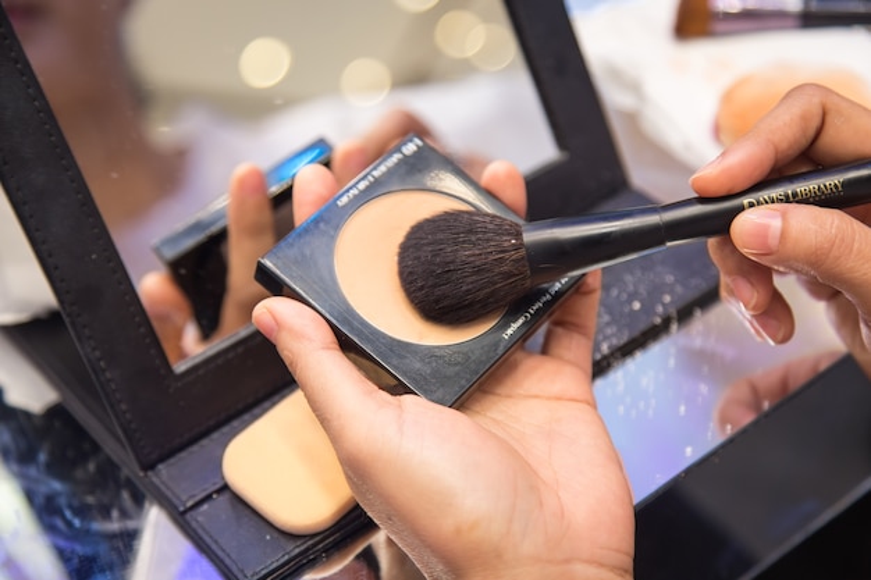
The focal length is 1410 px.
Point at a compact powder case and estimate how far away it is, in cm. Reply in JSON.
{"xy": [373, 288], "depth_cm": 42.2}
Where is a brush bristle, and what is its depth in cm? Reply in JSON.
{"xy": [464, 266], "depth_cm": 40.8}
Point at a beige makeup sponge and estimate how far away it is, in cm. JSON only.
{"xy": [288, 469], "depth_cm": 43.2}
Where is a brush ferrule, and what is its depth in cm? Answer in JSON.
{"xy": [589, 241], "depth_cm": 40.3}
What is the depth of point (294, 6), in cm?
49.2
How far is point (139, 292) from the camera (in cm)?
44.9
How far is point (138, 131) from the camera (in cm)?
46.3
